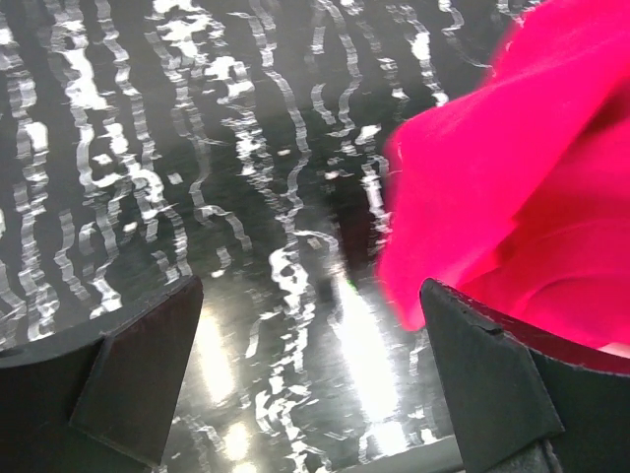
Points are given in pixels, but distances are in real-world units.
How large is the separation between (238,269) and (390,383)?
17.0cm

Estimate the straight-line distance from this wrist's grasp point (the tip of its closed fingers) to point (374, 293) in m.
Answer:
0.209

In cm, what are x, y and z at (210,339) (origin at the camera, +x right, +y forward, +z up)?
(-9.4, 34.0, -8.8)

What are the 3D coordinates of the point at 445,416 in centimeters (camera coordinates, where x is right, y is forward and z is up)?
(11.6, 34.2, -15.8)

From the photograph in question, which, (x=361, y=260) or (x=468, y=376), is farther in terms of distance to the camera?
(x=361, y=260)

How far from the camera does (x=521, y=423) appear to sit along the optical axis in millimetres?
80

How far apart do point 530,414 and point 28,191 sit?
0.413 metres

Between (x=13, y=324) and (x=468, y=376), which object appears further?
(x=13, y=324)

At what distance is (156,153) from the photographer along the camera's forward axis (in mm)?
351

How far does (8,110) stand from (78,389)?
1.289 ft

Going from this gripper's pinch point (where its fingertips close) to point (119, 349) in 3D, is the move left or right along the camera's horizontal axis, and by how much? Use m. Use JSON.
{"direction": "left", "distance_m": 0.044}

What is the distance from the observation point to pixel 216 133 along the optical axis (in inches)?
13.97

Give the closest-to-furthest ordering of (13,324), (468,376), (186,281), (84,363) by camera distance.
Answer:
(84,363)
(468,376)
(186,281)
(13,324)

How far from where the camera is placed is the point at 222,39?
1.189 feet

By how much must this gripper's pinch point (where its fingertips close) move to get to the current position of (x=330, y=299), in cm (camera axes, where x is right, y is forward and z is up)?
(1.4, 19.8, -3.4)

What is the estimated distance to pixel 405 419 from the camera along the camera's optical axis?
34.1 centimetres

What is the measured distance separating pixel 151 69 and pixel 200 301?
11.70 inches

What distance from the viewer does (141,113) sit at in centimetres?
35.4

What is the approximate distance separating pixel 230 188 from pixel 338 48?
0.555 feet

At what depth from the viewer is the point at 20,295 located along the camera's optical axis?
0.336 metres

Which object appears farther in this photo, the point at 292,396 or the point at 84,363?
the point at 292,396

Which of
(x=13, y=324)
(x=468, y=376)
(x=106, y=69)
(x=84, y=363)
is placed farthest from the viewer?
(x=106, y=69)

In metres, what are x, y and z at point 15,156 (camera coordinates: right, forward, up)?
(-0.275, 0.346, 0.076)

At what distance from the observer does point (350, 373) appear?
342 mm

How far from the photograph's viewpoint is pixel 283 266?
1.140ft

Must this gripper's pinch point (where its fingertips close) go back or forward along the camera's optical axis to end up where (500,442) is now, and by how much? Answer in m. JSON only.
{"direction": "back", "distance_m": 0.060}

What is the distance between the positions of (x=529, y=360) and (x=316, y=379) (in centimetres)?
28.4
